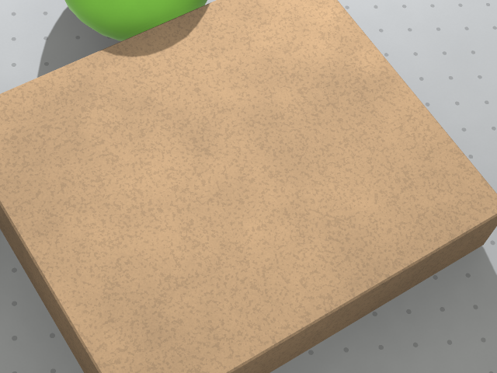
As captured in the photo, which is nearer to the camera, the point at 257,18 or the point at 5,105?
the point at 5,105

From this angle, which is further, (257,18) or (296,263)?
(257,18)

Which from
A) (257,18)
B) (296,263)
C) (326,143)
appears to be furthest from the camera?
(257,18)

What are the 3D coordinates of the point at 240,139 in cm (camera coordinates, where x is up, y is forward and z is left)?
(2.0, 42.5, 0.3)

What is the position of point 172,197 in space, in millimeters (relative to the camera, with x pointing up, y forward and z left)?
(-5, 408, 31)

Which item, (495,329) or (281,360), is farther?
(495,329)

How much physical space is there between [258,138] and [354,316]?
0.09 metres

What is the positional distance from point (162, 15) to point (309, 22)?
67 mm

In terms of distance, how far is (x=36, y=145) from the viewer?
41.3 centimetres

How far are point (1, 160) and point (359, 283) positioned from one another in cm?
15.3

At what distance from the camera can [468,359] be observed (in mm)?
428

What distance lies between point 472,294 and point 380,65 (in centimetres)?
11.0

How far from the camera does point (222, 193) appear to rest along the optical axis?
0.41 m

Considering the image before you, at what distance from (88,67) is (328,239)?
12.9 cm

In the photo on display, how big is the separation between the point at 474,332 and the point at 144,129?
167 millimetres

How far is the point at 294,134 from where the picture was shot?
16.91 inches

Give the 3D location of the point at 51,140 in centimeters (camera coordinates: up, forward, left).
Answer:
(1.9, 41.5, 8.2)

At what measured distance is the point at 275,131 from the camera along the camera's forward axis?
0.43 m

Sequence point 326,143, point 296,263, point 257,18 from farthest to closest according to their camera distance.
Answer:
point 257,18, point 326,143, point 296,263

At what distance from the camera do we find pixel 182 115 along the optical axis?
1.404ft

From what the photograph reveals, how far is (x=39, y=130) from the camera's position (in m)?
0.42

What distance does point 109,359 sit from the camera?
1.221ft

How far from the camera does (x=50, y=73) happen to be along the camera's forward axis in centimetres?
43.1
